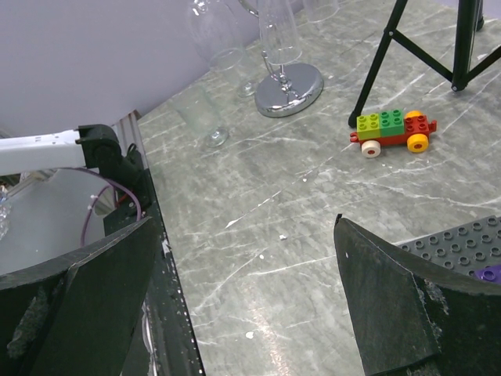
1. What's the approach-axis offset to the baseplate at pixel 466,248 from the fingertips? No need to be exact.
Looks like 8 centimetres.
2. What's the spacing between the jaw tips and the colourful toy brick car at pixel 387,128? No need to be exact.
Around 36 centimetres, I'd say.
3. The baseplate at pixel 466,248, left or right of the fingertips, and how much? No need to be exact.
It's 24 centimetres right.
